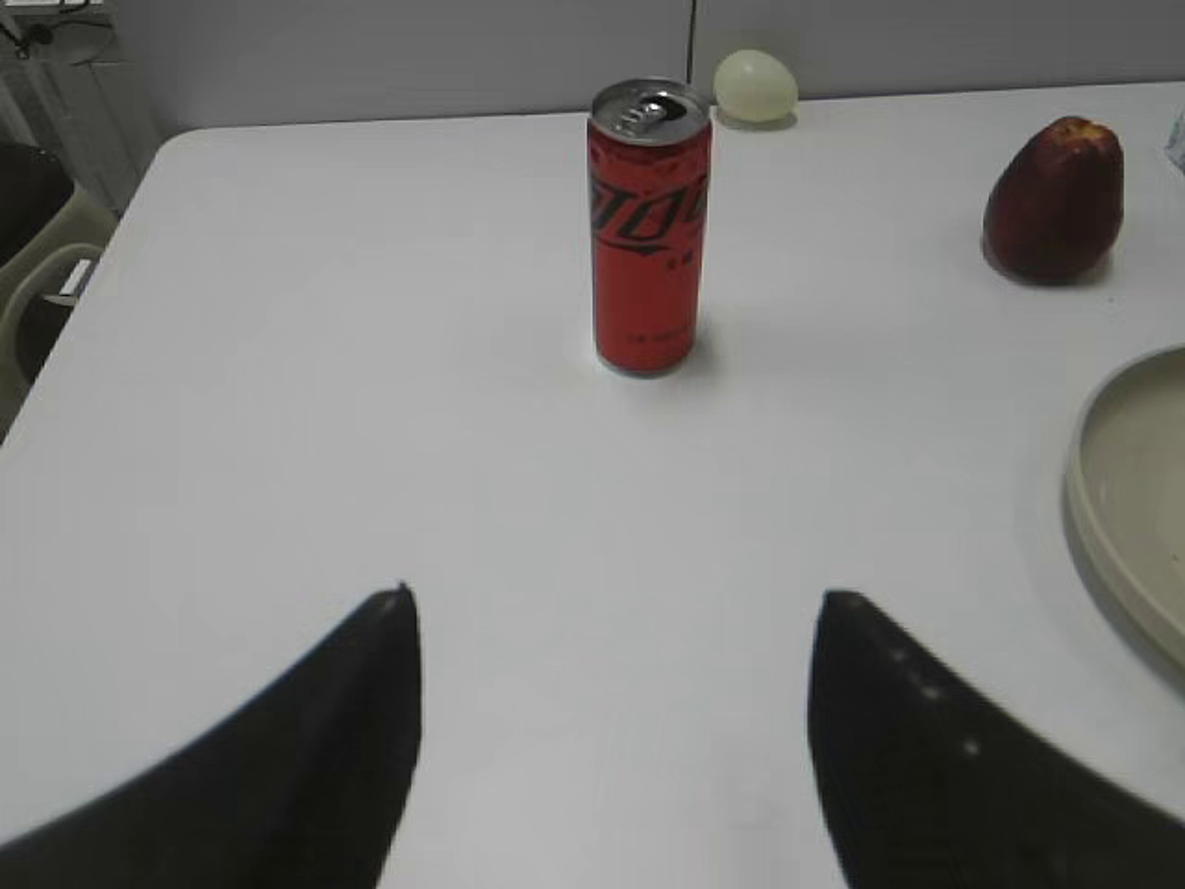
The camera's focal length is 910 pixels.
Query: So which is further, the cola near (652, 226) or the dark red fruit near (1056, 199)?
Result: The dark red fruit is further away.
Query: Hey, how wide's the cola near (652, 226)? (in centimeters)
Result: Best guess: 5.1 cm.
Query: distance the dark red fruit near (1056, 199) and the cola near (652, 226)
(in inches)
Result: 9.3 in or so.
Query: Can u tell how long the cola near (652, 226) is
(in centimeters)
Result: Approximately 14.5 cm.
